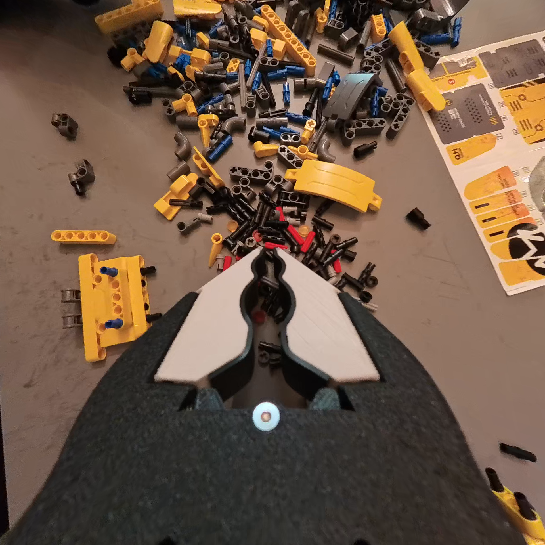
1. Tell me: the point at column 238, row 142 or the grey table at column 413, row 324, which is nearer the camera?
the grey table at column 413, row 324
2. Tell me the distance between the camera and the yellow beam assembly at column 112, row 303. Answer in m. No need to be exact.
about 0.14 metres
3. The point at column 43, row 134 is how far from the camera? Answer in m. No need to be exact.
about 0.18 metres
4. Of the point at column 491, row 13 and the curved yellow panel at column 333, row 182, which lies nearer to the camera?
the curved yellow panel at column 333, row 182
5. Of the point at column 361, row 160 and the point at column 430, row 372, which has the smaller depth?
the point at column 430, row 372
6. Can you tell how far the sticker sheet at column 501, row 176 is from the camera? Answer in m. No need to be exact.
about 0.17 metres
